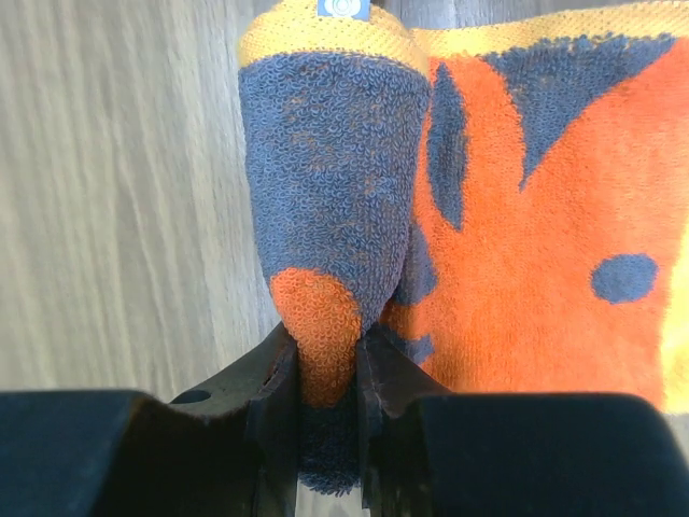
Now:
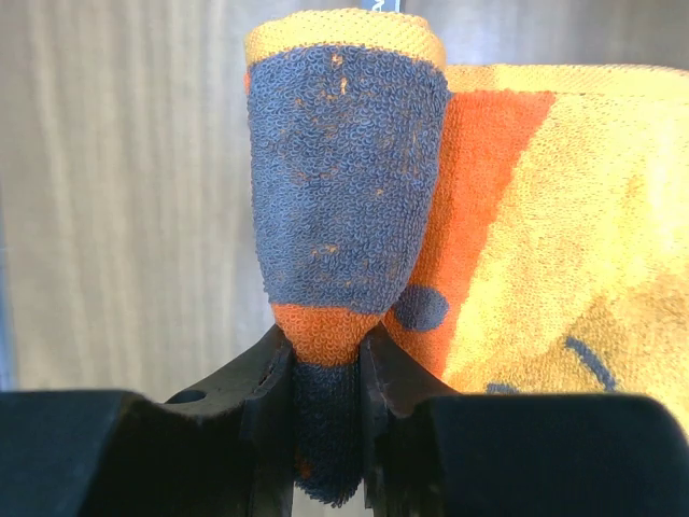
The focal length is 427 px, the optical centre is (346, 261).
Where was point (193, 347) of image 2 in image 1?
[92, 329]
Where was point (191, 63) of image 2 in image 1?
[49, 51]
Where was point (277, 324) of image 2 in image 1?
on the gripper
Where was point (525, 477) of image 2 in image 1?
on the gripper
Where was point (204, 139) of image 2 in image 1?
[72, 124]
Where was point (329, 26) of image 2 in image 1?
moved
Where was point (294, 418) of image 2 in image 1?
on the gripper
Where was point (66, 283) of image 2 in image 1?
out of view
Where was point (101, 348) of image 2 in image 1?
[8, 339]
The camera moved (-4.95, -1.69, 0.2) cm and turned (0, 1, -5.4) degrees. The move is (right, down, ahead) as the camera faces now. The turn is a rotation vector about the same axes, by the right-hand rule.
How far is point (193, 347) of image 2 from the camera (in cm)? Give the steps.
Match in image 1: (92, 329)
Lens distortion: small
Without the rotation = (92, 329) rotated by (0, -1, 5.4) degrees = (76, 305)
Disparity in x = 76 - 193 = -117 px
Pixels from centre = 76 - 346 = -270 px
Depth = (focal length * move right - pixels from centre * move ahead) / disparity = (427 * (-4.95) - (-270) * 0.2) / (-117) = (-2113.65 - (-54)) / (-117) = -2059.65 / (-117) = 17.6 cm
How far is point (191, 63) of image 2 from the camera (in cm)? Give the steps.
Match in image 1: (49, 51)
Lens distortion: small
Without the rotation = (49, 51) rotated by (0, -1, 5.4) degrees = (59, 21)
Disparity in x = 59 - 191 = -132 px
Pixels from centre = 59 - 346 = -287 px
Depth = (focal length * move right - pixels from centre * move ahead) / disparity = (427 * (-4.95) - (-287) * 0.2) / (-132) = (-2113.65 - (-57.4)) / (-132) = -2056.25 / (-132) = 15.6 cm
